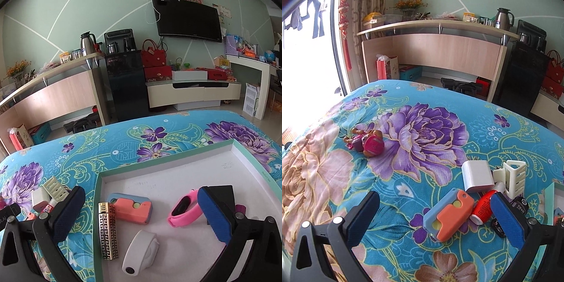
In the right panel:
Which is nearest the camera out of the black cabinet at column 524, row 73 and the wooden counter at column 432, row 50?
black cabinet

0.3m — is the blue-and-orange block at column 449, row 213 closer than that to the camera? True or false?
true

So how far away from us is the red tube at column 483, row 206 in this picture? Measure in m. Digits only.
0.142

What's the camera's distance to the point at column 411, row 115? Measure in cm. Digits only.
29.9

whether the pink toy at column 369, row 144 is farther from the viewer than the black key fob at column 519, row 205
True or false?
true

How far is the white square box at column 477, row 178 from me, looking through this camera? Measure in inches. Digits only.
6.6

